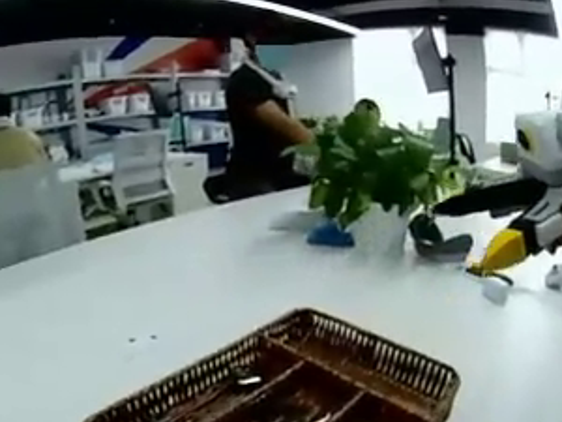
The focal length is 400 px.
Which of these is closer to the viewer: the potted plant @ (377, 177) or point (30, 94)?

potted plant @ (377, 177)

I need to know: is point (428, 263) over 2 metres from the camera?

no

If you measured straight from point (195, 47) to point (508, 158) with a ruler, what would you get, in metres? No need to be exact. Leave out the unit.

4.4

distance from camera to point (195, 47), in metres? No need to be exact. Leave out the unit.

5.5

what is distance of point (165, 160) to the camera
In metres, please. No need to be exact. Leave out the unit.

2.8

